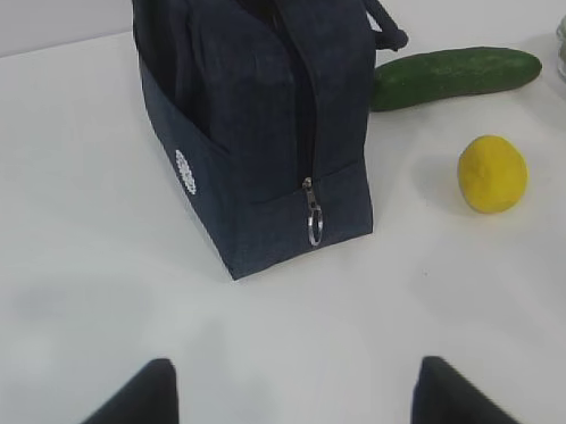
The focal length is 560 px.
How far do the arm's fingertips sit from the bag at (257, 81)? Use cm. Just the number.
20.9

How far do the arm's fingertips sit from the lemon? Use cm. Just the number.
35.8

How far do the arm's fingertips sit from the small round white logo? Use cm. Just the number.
29.5

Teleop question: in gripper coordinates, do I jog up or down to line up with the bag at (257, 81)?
up

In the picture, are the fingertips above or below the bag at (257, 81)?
below

